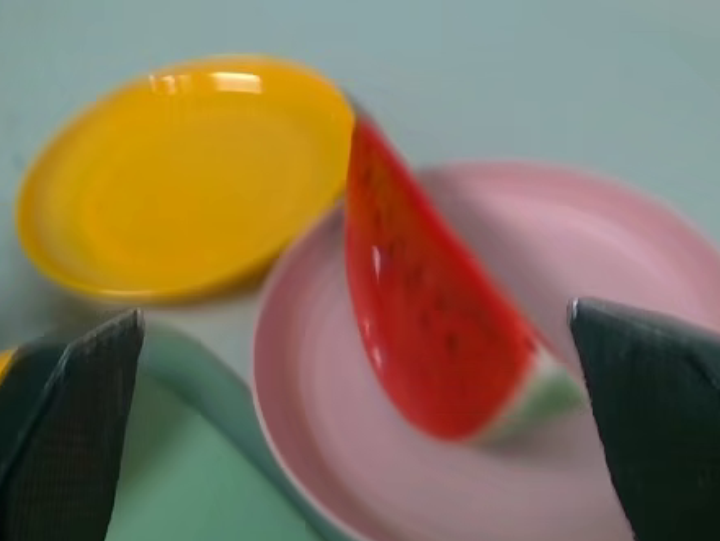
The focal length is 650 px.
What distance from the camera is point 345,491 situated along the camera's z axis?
23.3 cm

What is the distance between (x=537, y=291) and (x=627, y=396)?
19.8cm

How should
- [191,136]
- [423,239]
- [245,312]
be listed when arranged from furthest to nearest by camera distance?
[191,136]
[245,312]
[423,239]

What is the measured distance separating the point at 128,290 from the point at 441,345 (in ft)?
0.538

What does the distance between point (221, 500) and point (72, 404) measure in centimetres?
18.6

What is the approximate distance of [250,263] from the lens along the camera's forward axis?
306 mm

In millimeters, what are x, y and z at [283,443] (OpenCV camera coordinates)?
(-29, 65, 238)

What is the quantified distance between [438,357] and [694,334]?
0.145 m

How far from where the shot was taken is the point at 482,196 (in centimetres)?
32.1

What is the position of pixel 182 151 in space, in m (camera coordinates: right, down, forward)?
(-0.111, -0.074, 0.395)

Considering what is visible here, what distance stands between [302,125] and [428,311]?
7.79 inches

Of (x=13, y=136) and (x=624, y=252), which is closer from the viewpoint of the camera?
(x=624, y=252)

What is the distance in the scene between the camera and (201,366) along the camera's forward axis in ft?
0.924

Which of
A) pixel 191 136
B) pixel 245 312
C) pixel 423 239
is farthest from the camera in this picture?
pixel 191 136

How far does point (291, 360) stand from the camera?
0.886 ft

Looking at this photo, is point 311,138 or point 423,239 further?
point 311,138

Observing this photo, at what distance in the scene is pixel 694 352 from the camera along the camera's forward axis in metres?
0.078

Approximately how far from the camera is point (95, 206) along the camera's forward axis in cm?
37.2

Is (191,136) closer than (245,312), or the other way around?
(245,312)

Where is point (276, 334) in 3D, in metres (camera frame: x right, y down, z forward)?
(-0.036, 0.027, 0.274)

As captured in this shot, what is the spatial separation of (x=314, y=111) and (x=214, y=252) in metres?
0.115

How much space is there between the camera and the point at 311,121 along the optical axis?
0.388m

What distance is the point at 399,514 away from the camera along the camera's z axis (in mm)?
227
